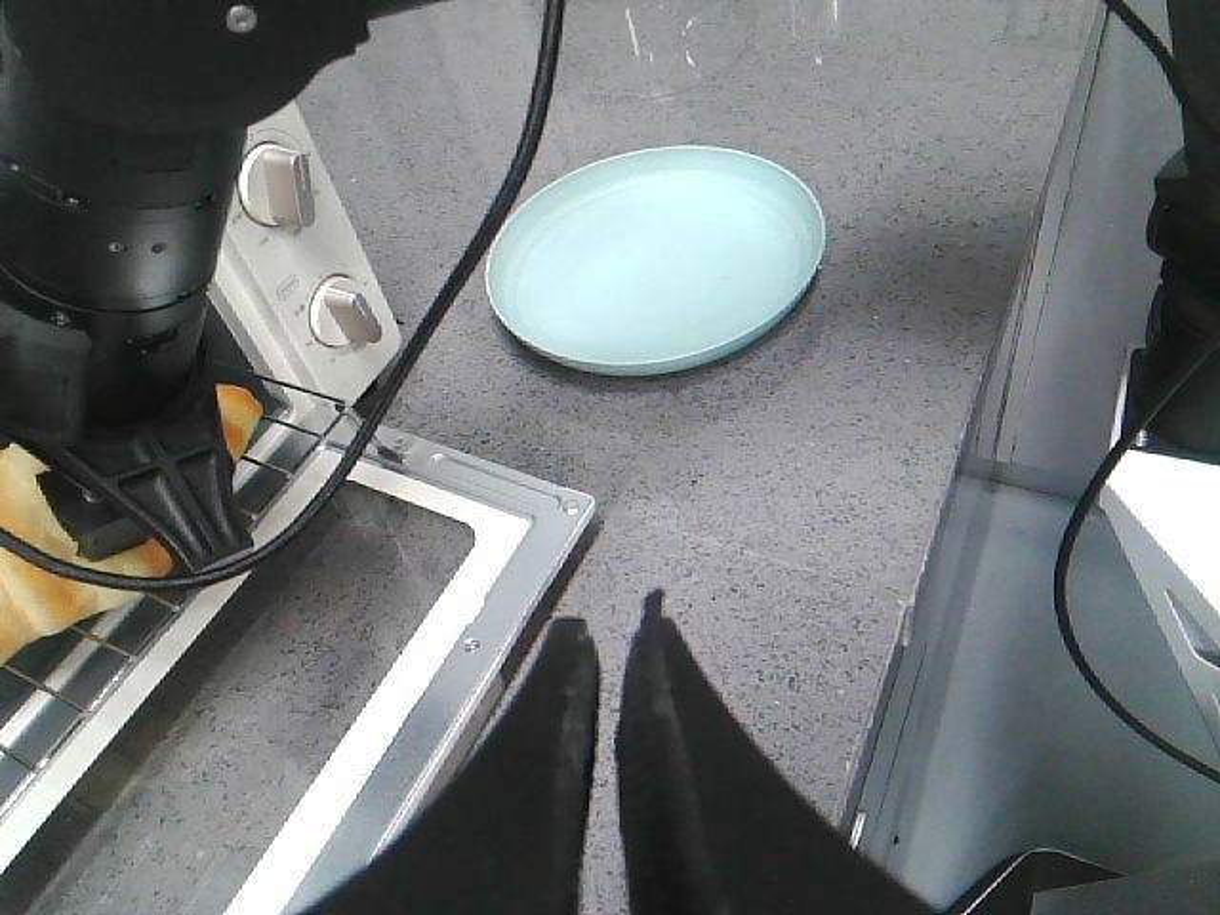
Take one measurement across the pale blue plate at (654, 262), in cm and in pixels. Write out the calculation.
Physical size: about 19.4 cm
Opposite edges: (492, 302), (822, 220)
Apparent size = sqrt((822 - 492)^2 + (302 - 220)^2) = 340 px
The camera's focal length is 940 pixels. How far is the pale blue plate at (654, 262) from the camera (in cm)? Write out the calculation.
Depth = focal length * physical size / apparent size = 940 * 19.4 / 340 = 53.6 cm
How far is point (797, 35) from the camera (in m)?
0.731
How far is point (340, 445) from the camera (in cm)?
46.1
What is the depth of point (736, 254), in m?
0.559
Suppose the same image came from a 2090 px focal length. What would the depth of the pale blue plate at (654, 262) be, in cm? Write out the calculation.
Depth = focal length * physical size / apparent size = 2090 * 19.4 / 340 = 119.3 cm
